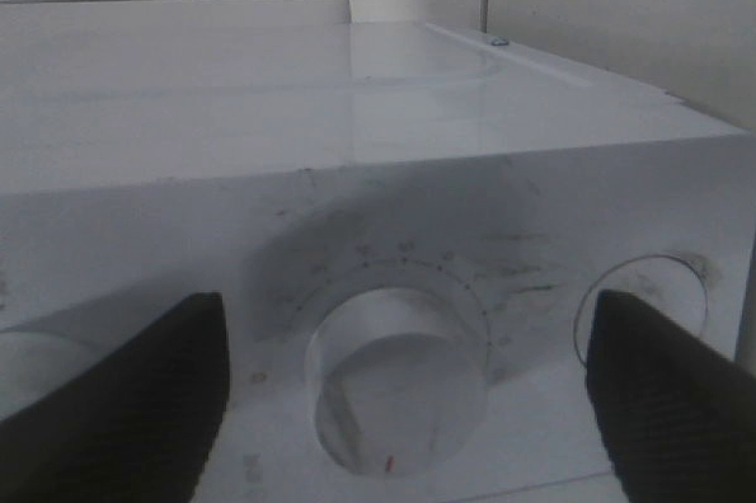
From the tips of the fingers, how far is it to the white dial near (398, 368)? 0.009 meters
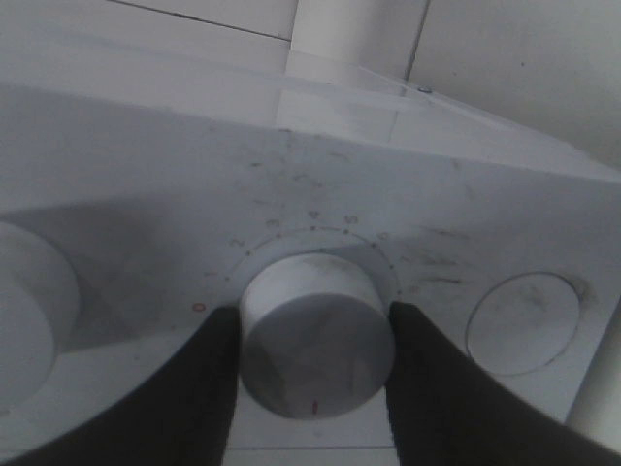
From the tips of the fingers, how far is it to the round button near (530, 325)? 0.066 meters
